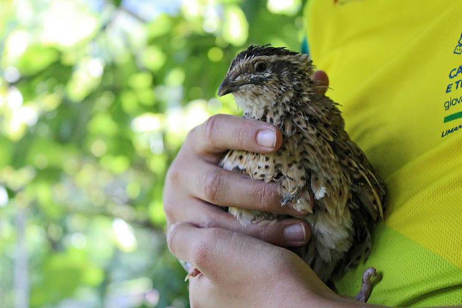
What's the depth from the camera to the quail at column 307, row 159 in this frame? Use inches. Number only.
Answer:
13.4
